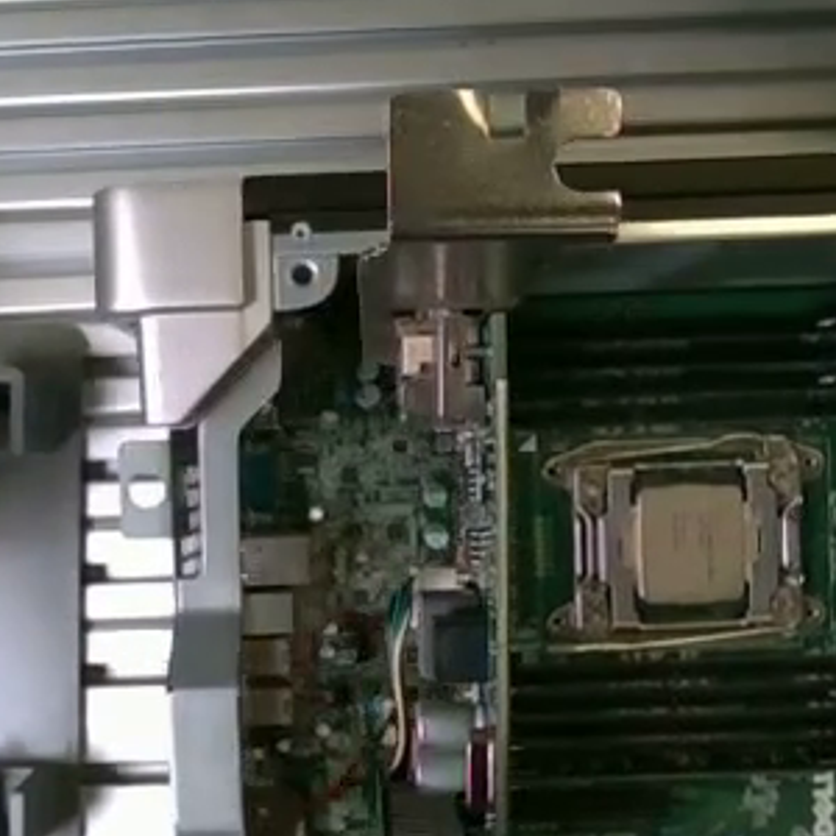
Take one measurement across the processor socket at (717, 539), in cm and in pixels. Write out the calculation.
Real size ≈ 8.1 cm
Edge pixels: (575, 545), (798, 537)
Size in the image = √((798 - 575)² + (545 - 537)²) = 223 px
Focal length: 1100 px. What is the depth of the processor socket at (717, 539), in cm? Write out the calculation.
Distance = focal length · real size / size in the image = 1100 · 8.1 / 223 = 40.0 cm
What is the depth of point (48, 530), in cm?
41.9
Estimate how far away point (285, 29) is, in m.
0.41
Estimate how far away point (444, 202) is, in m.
0.12
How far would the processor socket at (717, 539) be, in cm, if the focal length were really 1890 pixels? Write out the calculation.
Distance = focal length · real size / size in the image = 1890 · 8.1 / 223 = 68.7 cm
